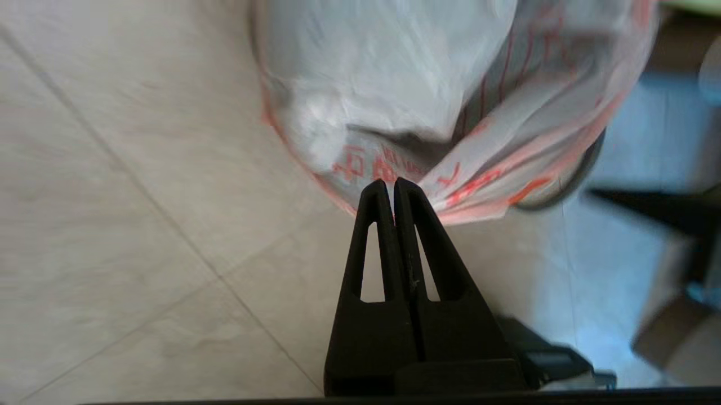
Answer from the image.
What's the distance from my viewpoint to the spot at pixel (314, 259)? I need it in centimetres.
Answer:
56.6 centimetres.
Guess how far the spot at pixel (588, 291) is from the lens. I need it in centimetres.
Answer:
92.3 centimetres.
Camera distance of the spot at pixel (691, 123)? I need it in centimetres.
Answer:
80.8 centimetres.
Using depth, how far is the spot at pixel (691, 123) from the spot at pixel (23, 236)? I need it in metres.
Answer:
1.206 metres.
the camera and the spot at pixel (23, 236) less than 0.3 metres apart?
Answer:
No.
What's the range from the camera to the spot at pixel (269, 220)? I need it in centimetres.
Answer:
51.3 centimetres.
